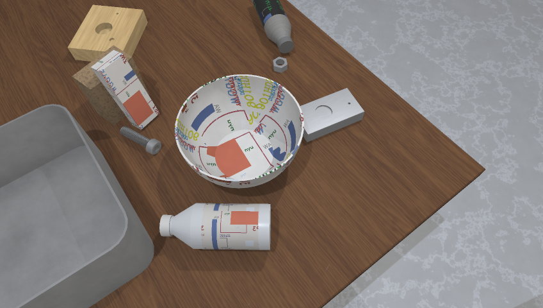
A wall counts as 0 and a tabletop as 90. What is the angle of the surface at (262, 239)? approx. 39°
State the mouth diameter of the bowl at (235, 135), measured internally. approx. 18.3 centimeters
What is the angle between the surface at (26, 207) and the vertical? approx. 90°
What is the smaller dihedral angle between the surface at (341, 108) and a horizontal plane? approx. 0°
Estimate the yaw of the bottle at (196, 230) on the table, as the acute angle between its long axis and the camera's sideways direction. approx. 1°
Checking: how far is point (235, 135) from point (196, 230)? approx. 20.1 centimeters
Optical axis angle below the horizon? approx. 60°
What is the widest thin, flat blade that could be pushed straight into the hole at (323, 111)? approx. 2.9 centimeters
